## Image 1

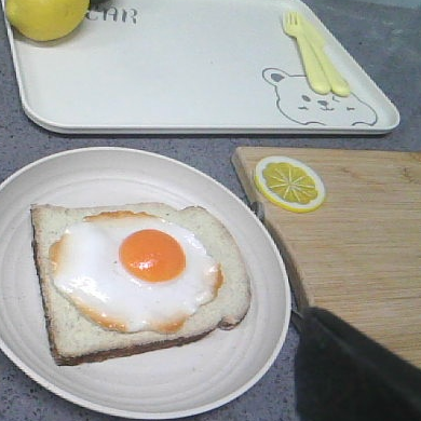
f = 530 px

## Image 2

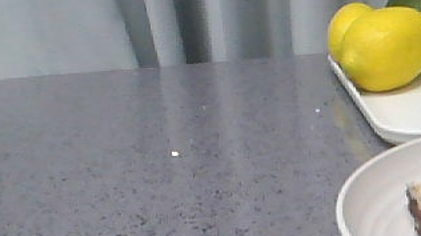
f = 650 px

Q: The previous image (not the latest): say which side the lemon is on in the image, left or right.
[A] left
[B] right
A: A
